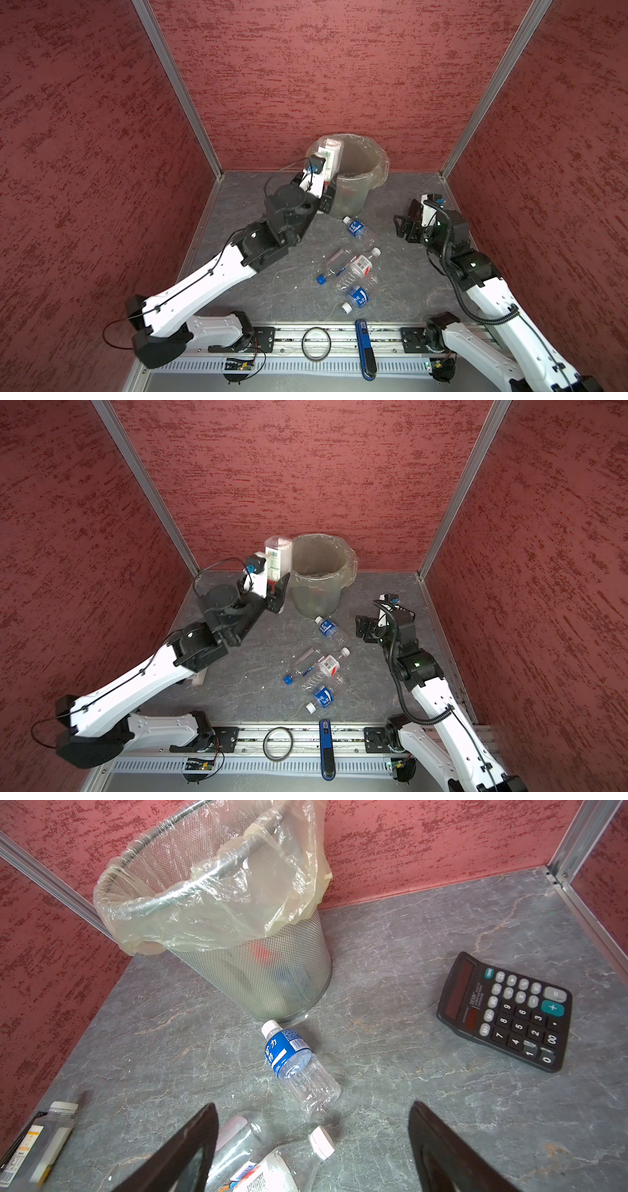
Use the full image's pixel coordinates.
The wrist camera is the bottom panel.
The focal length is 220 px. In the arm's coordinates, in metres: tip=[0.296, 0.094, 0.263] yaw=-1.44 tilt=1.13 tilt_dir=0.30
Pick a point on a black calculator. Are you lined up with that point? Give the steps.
Black calculator: at (503, 1009)
Where the gripper would land if it went straight down: (372, 1146)
Offset right in the image ~ 0.201 m
Offset up in the image ~ 0.140 m
Image right, in the arm's axes = (cos(yaw), sin(yaw)) = (cos(-1.44), sin(-1.44)) = (0.130, -0.991)
Image up, in the arm's axes = (-sin(yaw), cos(yaw)) = (0.991, 0.130)
Move = offset right * image right + offset up * image up = 0.201 * (0.130, -0.991) + 0.140 * (0.991, 0.130) = (0.165, -0.181) m
New position = tip + move = (0.296, 0.094) + (0.165, -0.181) = (0.461, -0.087) m
Distance to move = sqrt(0.165**2 + (-0.181)**2) = 0.245 m
Lined up (within 0.02 m)? 0.245 >= 0.02, so no
